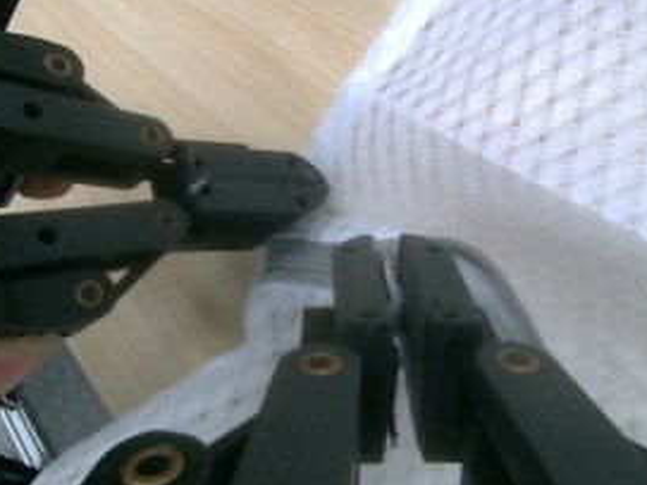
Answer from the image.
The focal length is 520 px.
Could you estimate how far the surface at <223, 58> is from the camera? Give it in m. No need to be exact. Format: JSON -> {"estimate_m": 0.18}
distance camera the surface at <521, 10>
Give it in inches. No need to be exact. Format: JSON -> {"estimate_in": 5}
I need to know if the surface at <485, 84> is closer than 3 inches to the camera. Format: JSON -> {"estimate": false}
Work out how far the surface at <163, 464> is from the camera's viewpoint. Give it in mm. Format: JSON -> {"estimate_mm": 67}
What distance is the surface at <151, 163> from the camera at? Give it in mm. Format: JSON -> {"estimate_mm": 105}
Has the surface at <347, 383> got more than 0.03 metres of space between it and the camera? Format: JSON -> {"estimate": true}
